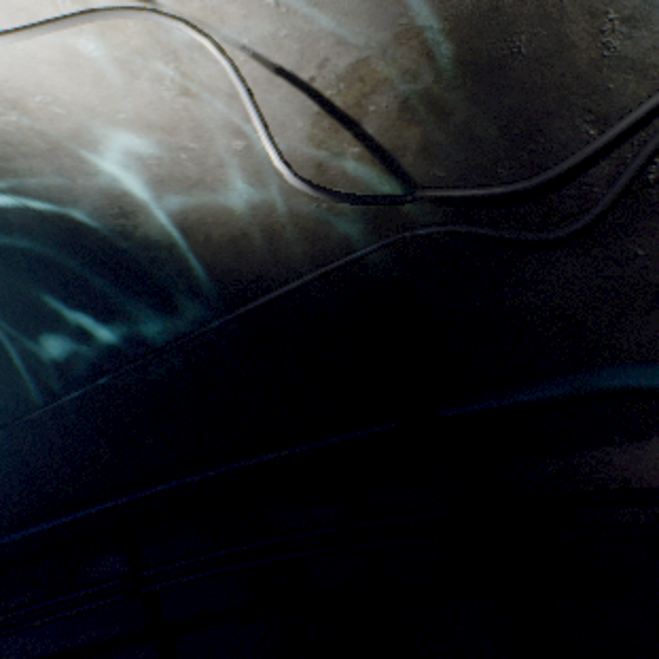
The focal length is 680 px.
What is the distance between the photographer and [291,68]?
2589 millimetres

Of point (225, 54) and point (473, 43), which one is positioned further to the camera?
point (225, 54)

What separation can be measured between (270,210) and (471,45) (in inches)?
57.3

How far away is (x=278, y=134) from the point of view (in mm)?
2942

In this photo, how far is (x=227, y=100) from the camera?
9.45 ft

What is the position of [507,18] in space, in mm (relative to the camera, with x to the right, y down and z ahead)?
(573, -1019, 2009)

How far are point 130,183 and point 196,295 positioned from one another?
0.76m

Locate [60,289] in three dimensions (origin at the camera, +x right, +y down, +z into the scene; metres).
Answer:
(-1.52, -0.30, 4.34)

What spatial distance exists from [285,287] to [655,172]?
1.96 metres

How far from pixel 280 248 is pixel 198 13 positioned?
128 cm

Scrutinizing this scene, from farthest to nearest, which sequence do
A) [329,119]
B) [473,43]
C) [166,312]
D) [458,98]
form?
[166,312], [329,119], [458,98], [473,43]

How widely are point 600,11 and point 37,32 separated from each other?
184 cm

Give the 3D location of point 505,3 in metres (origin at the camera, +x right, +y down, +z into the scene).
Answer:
(0.56, -1.05, 1.97)

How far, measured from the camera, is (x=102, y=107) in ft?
10.2

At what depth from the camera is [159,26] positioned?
2593 mm

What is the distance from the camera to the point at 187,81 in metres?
2.85

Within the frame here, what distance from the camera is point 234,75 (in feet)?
8.31

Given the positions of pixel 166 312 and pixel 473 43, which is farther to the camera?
pixel 166 312

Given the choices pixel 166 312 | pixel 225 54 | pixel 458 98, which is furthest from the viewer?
pixel 166 312

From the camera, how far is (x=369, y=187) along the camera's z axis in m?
2.92

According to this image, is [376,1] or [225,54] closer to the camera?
[376,1]

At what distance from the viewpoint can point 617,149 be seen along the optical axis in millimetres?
2107

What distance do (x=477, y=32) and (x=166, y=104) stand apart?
1493mm
